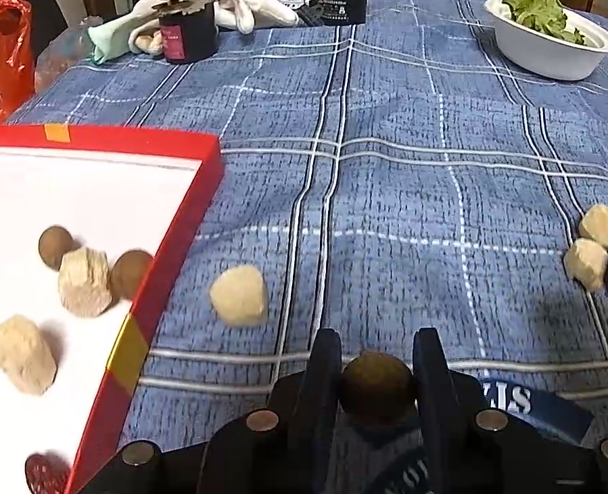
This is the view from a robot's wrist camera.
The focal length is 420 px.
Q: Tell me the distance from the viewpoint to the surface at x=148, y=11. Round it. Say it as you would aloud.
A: Fourteen inches.
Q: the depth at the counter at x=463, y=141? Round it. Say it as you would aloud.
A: Ten inches.
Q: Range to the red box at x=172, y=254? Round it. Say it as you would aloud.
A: Eight inches.
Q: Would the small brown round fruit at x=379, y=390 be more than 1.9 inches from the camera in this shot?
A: Yes.
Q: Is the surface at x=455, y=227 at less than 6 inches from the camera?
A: No.
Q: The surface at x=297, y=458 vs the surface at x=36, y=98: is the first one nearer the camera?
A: Yes.
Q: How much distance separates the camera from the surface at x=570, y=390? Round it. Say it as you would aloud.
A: Six inches.
